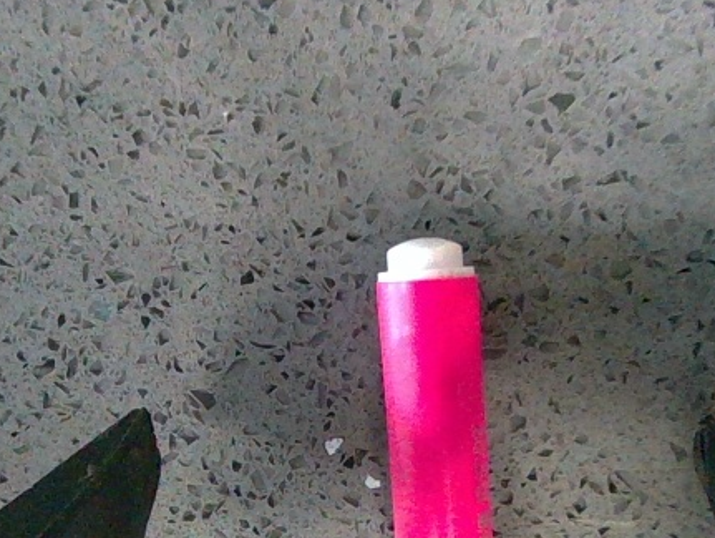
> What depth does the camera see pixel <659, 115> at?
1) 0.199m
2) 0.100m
2
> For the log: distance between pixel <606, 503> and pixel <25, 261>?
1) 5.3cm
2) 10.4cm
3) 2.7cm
2
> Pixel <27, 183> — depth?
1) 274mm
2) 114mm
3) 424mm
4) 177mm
2
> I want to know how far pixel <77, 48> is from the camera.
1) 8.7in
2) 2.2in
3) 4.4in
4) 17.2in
3
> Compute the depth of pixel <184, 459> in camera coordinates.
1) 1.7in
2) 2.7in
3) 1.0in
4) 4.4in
4
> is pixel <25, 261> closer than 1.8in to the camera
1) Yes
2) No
2
